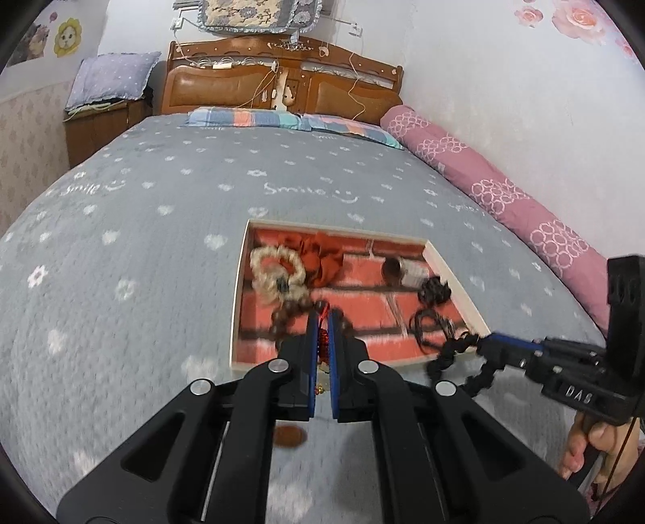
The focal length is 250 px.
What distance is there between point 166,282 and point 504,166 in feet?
4.492

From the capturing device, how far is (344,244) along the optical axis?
415 millimetres

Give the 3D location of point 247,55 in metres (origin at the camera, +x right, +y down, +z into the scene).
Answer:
(-0.521, -1.393, 1.245)

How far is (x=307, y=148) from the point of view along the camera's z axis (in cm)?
94.1

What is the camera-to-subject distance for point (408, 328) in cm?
30.5

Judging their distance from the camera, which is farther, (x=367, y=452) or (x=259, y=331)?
(x=259, y=331)

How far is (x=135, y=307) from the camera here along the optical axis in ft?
0.763

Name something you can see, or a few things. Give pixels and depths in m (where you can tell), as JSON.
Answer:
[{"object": "black braided cord", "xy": [455, 350]}, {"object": "jewelry tray", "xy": [451, 278]}, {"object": "cream beaded bracelet", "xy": [274, 274]}, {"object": "grey bedspread", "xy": [169, 225], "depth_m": 0.369}, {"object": "pink bolster", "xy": [504, 193], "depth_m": 0.811}, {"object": "wooden headboard", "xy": [282, 84], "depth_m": 1.376}]

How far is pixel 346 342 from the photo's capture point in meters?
0.099

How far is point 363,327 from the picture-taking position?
0.294 meters

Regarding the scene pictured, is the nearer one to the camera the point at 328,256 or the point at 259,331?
the point at 259,331

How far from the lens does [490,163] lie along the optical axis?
0.990m

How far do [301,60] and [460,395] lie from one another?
6.404 ft

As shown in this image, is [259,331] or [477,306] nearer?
[259,331]

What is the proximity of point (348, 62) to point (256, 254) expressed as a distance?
184.8 centimetres

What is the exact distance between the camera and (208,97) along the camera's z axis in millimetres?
1247

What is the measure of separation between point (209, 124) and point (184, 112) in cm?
47.3

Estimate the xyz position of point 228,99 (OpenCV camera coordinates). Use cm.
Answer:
(-60.7, -101.4, 129.0)
